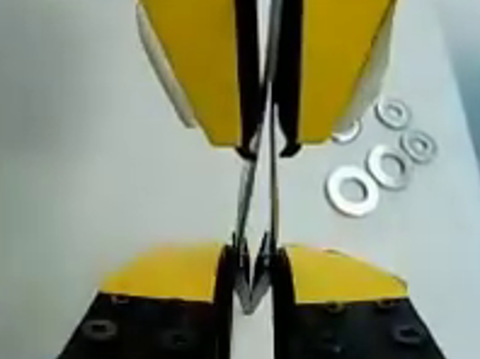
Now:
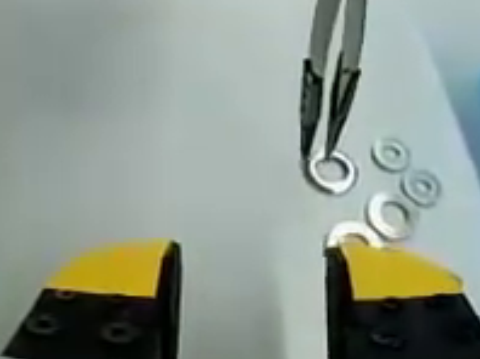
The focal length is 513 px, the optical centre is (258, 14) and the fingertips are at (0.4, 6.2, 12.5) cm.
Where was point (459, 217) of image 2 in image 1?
[451, 176]
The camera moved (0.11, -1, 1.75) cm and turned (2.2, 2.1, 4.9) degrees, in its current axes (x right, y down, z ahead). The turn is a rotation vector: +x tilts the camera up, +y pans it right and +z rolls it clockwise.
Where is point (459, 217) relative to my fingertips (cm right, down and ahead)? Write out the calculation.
Same point in image 1: (451, 176)
Lens distortion: too large to triangulate
Estimated depth ≈ 16.8 cm
Right of the camera ≈ 7.4 cm
Down from the camera ≈ 7.5 cm
Offset = (right, down, depth) − fingertips = (7.4, 7.5, 16.8) − (0.4, 6.2, 12.5) = (7.0, 1.3, 4.3) cm
Between the fingers? no
